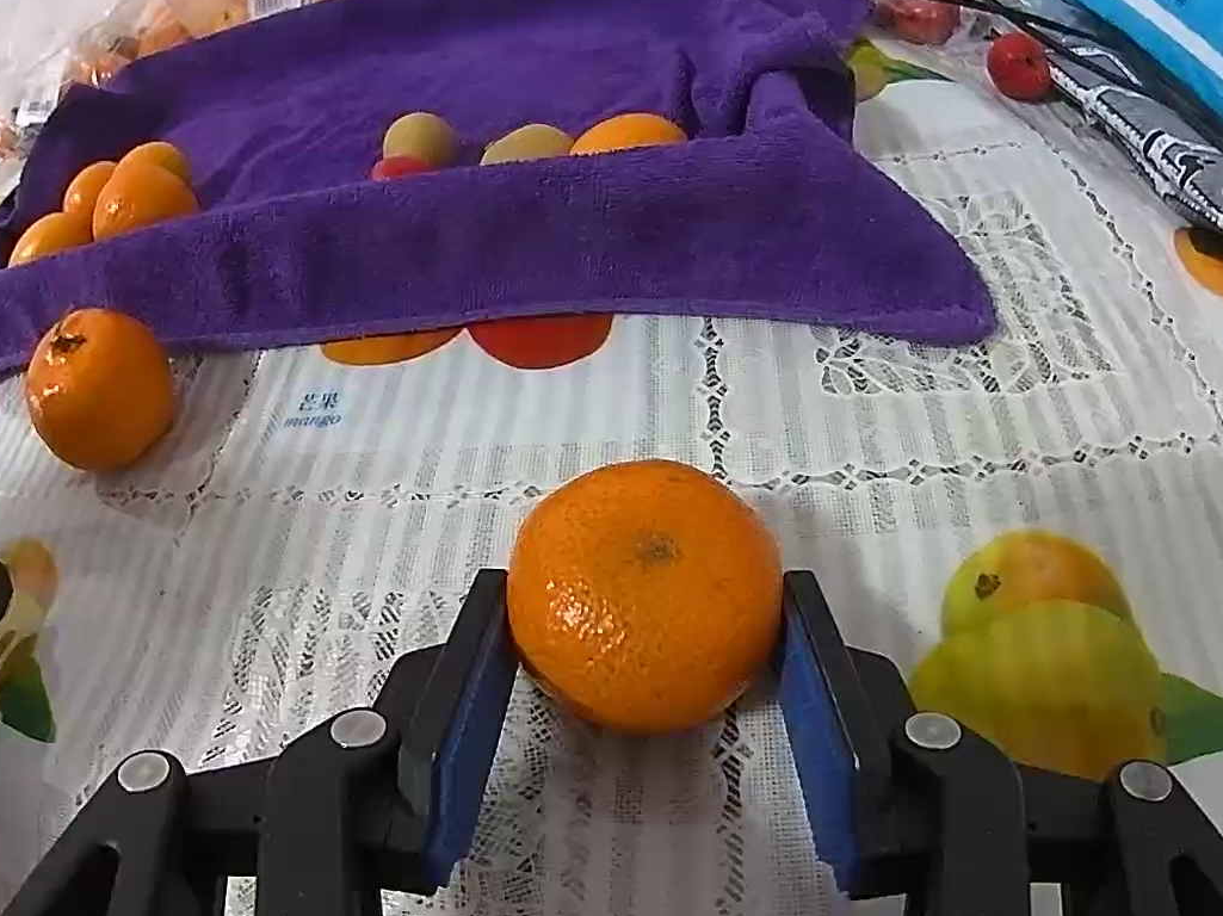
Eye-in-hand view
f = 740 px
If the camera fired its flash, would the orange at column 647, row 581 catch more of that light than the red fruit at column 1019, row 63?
Yes
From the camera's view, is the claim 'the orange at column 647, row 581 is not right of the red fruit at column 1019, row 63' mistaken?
No
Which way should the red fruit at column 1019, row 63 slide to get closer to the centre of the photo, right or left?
Left
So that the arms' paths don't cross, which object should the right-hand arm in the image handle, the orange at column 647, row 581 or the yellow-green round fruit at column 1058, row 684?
The yellow-green round fruit
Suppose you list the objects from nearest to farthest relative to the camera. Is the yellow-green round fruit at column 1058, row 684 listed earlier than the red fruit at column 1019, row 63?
Yes
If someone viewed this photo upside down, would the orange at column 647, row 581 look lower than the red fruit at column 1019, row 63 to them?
No
